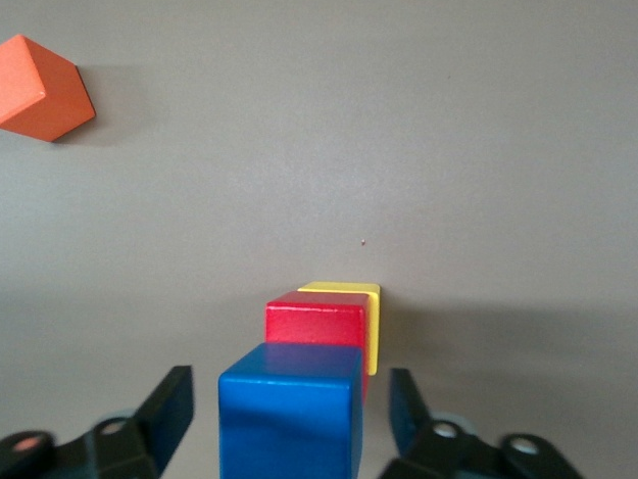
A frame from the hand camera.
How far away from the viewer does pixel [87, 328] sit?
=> 315mm
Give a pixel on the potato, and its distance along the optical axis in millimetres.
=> I can't answer that: there isn't a potato in the photo.
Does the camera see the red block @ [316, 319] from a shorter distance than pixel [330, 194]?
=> yes
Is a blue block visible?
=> yes
